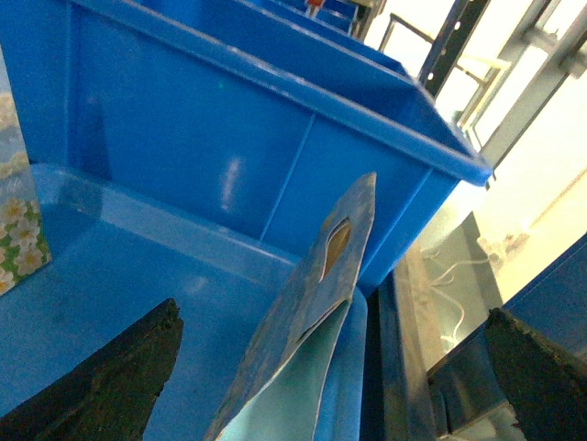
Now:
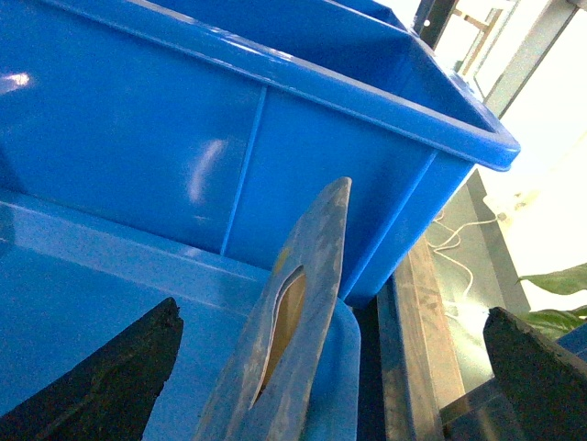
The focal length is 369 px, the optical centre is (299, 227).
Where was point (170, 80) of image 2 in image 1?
[244, 103]
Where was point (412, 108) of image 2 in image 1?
[416, 136]
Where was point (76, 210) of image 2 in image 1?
[148, 197]
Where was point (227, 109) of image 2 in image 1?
[283, 127]
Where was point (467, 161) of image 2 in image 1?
[453, 178]
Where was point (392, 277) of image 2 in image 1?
[391, 273]
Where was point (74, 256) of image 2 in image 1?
[143, 233]
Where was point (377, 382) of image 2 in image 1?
[376, 351]
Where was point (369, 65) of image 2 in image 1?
[380, 107]
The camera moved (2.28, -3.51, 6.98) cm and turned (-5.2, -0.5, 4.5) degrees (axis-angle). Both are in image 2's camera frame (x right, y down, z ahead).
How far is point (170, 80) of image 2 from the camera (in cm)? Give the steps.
Same point in image 1: (244, 103)
Lens distortion: small
With the camera's turn undone = (244, 103) rotated by (5.2, 0.5, -4.5) degrees = (234, 70)
Shift in x = 234 - 170 = 64 px
Pixels from centre = 234 - 299 = -65 px
Depth = (focal length × move right - pixels from centre × move ahead) / shift = (369 × 2.28 - (-65) × 6.98) / 64 = (841.32 - (-453.7)) / 64 = 1295.02 / 64 = 20.2 cm
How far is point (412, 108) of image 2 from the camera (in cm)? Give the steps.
Same point in image 1: (416, 136)
Lens distortion: small
With the camera's turn undone = (416, 136) rotated by (5.2, 0.5, -4.5) degrees = (414, 90)
Shift in y = 90 - 108 = -18 px
Pixels from centre = 90 - 227 = -137 px
Depth = (focal length × move down - pixels from centre × move ahead) / shift = (369 × (-3.51) - (-137) × 6.98) / (-18) = (-1295.19 - (-956.26)) / (-18) = -338.93 / (-18) = 18.8 cm
